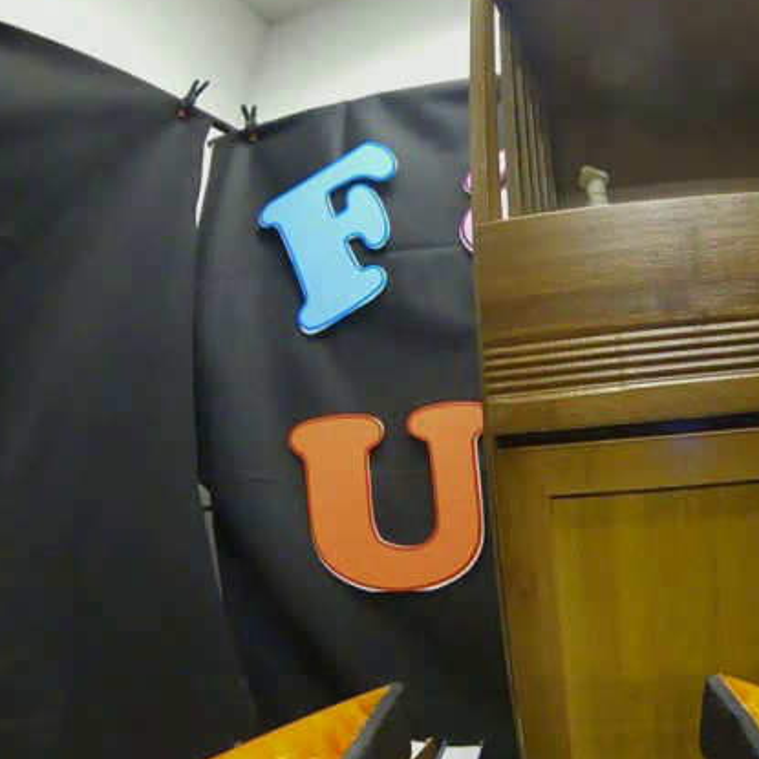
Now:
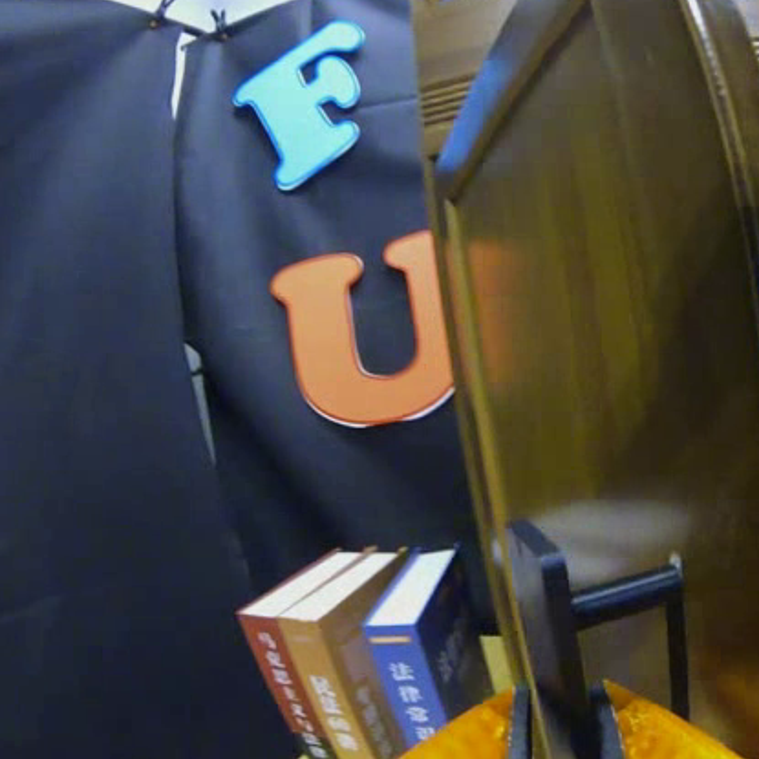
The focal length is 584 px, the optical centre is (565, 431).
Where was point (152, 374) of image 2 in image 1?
[164, 510]
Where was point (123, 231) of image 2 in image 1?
[139, 356]
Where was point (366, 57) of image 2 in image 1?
[398, 191]
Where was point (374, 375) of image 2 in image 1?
[390, 544]
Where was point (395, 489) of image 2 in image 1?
[406, 648]
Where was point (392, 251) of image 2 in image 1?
[415, 419]
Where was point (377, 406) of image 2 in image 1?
[393, 574]
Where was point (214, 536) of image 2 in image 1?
[223, 674]
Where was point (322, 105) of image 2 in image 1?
[350, 241]
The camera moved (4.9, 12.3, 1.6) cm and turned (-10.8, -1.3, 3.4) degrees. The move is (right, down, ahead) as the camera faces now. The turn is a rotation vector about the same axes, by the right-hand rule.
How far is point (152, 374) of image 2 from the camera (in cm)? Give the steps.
Match in image 1: (164, 510)
Lens distortion: too large to triangulate
Depth ≈ 66.7 cm
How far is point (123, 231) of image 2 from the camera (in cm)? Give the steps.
Match in image 1: (139, 356)
Lens distortion: too large to triangulate
Depth ≈ 61.7 cm
